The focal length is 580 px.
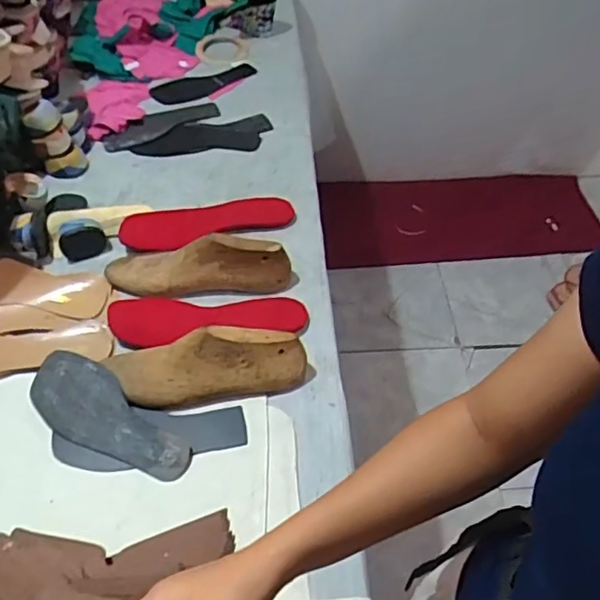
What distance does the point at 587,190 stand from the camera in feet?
7.217

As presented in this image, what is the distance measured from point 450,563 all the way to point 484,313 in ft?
4.234

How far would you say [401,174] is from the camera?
215.1 cm

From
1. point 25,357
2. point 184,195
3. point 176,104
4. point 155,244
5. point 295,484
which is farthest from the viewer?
point 176,104

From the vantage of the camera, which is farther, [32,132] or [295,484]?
[32,132]

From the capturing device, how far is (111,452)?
622mm

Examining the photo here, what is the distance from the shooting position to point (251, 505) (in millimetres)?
588

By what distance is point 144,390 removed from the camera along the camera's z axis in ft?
2.135

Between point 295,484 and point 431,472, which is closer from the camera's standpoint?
point 431,472

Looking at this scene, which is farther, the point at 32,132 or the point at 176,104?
the point at 176,104

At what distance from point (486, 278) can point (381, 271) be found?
1.111ft

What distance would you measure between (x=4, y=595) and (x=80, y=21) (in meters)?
1.185

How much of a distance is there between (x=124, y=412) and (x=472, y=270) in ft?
4.874

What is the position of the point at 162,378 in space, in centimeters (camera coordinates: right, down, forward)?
(-15.3, 8.8, 64.7)

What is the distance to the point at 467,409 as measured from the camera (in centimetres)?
43.7

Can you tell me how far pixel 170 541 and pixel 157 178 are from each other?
58.5 centimetres

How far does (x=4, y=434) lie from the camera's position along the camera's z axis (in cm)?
63.9

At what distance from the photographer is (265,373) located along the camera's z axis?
0.652 m

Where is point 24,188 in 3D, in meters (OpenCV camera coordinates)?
(-0.389, -0.157, 0.819)

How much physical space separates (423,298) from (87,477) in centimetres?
135.2

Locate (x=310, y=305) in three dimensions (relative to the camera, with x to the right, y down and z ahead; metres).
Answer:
(0.013, 0.007, 0.742)

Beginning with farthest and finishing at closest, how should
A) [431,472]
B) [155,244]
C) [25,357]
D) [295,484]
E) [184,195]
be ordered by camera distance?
[184,195] > [155,244] > [25,357] > [295,484] > [431,472]

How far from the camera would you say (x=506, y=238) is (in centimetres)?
197.3
